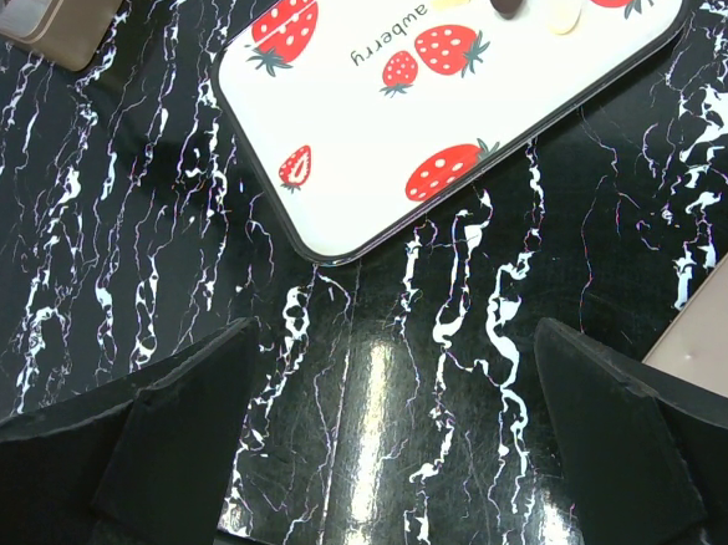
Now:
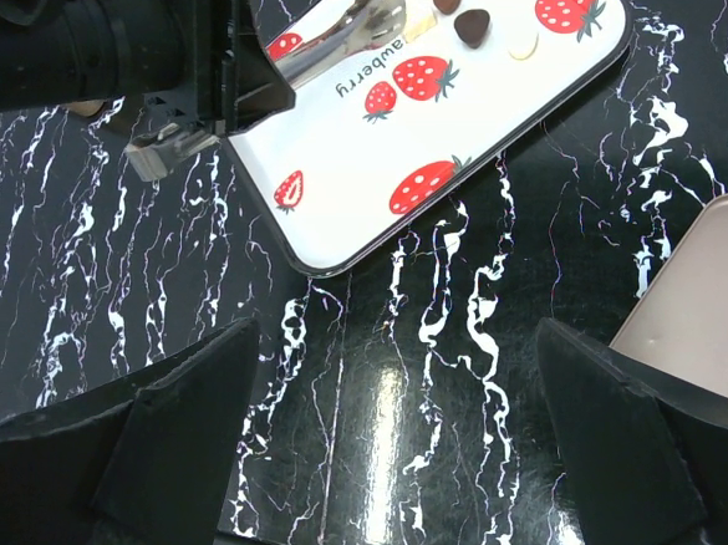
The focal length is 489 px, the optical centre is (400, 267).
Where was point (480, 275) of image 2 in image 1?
[503, 273]
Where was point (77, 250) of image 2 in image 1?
[62, 219]
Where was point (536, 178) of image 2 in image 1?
[570, 170]
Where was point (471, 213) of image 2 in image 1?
[495, 204]
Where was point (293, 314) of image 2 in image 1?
[295, 302]
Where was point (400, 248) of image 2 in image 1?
[415, 238]
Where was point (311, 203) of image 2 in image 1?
[319, 182]
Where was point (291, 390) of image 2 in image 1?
[292, 384]
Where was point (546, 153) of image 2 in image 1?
[583, 142]
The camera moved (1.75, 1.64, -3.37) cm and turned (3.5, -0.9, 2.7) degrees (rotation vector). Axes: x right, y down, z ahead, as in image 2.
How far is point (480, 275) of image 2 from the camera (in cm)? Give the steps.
Same point in image 1: (503, 273)
Lens distortion: small
Corrected for the turn = (503, 273) rotated by (-3.5, 0.9, -2.7) degrees = (512, 298)
Parallax in x = 512 − 480 = 32 px
Pixels from centre = 512 − 400 = 112 px
Depth = (focal length × move right − pixels from centre × move ahead) ÷ parallax = (489 × 1.75 − 112 × (-3.37)) ÷ 32 = (855.75 − (-377.44)) ÷ 32 = 1233.19 ÷ 32 = 38.5 cm
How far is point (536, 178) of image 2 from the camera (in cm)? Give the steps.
Same point in image 1: (570, 170)
Lens distortion: small
Corrected for the turn = (570, 170) rotated by (-3.5, 0.9, -2.7) degrees = (573, 192)
Parallax in x = 573 − 536 = 37 px
Pixels from centre = 573 − 400 = 173 px
Depth = (focal length × move right − pixels from centre × move ahead) ÷ parallax = (489 × 1.75 − 173 × (-3.37)) ÷ 37 = (855.75 − (-583.01)) ÷ 37 = 1438.76 ÷ 37 = 38.9 cm
